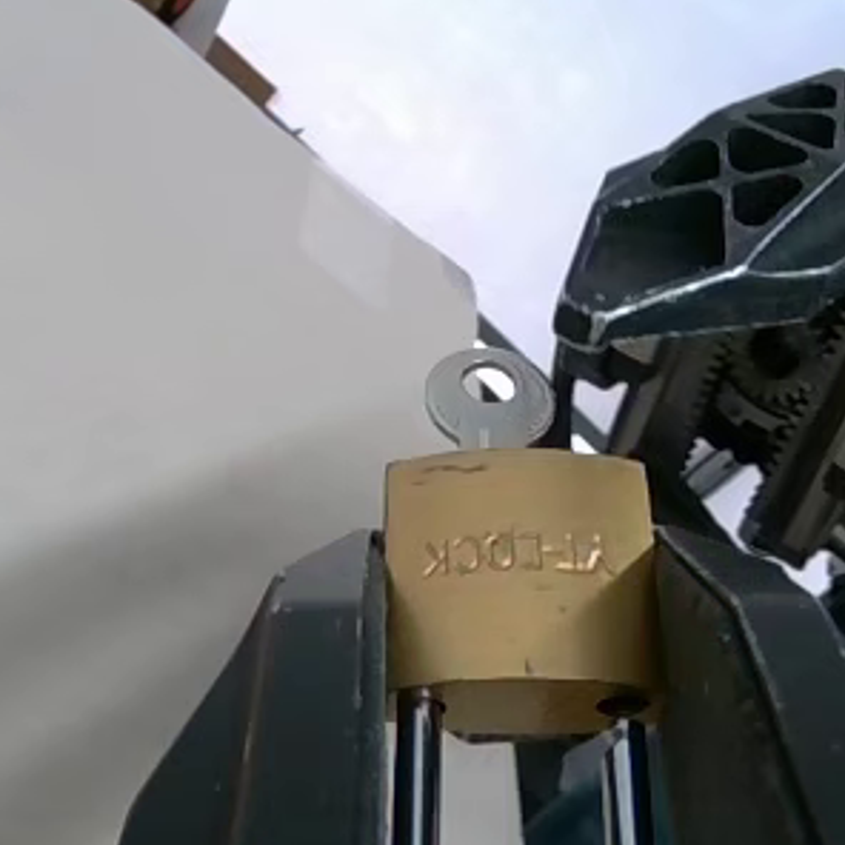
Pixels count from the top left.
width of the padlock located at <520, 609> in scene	0.9 inches
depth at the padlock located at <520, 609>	3.5 inches
